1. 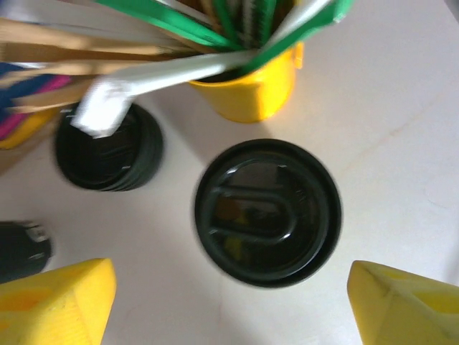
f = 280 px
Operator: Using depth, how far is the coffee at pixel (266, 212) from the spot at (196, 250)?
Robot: about 15.1 cm
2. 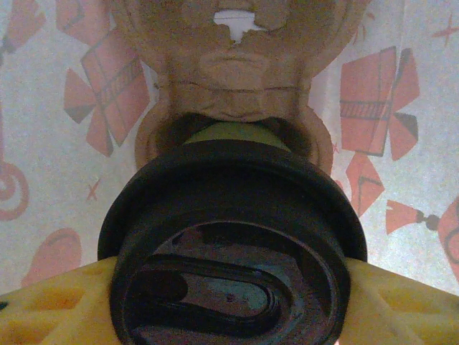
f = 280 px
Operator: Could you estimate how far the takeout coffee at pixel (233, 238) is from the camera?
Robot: about 7.3 cm
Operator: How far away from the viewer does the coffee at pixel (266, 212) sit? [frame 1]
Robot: about 16.3 cm
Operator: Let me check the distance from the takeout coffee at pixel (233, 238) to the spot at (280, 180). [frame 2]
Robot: about 2.2 cm
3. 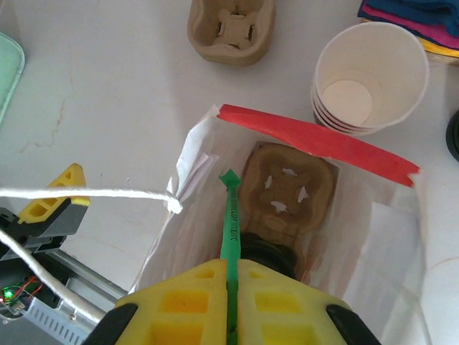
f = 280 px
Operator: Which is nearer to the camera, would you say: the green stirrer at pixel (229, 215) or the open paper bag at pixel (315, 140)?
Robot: the green stirrer
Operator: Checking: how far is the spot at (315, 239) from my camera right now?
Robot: about 36.0 cm
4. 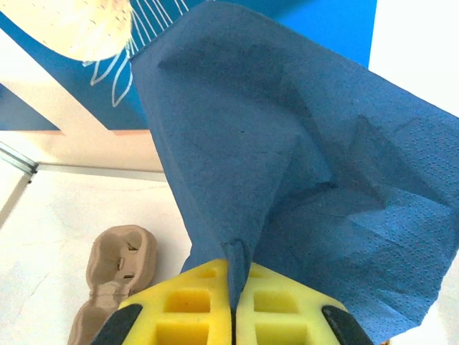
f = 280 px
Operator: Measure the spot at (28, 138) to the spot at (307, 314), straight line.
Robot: about 74.0 cm
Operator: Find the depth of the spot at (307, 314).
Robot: about 6.1 cm
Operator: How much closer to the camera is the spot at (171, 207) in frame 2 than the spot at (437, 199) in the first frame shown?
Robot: 17.0 cm
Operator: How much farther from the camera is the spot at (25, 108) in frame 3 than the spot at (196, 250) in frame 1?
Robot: 20.1 cm
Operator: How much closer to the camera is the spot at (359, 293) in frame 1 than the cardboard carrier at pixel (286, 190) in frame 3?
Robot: 31.0 cm
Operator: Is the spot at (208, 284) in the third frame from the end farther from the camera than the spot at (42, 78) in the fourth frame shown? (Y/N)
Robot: N
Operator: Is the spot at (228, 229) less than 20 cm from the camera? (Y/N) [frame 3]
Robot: Y
